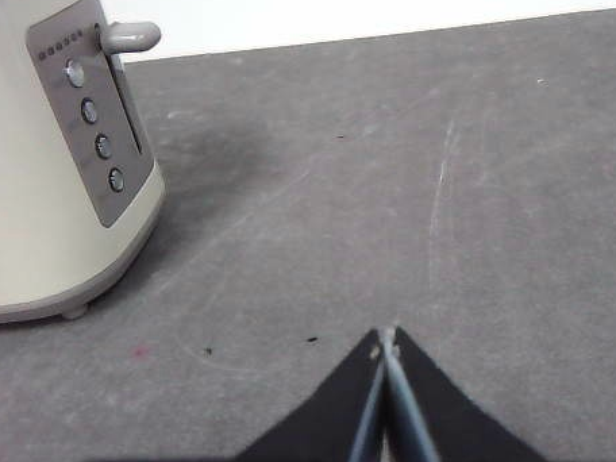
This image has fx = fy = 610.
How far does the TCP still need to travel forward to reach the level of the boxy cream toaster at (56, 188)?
approx. 18.7cm
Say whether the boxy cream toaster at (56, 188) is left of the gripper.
yes
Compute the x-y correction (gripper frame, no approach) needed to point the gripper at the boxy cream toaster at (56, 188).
16.5cm to the left and 2.0cm down
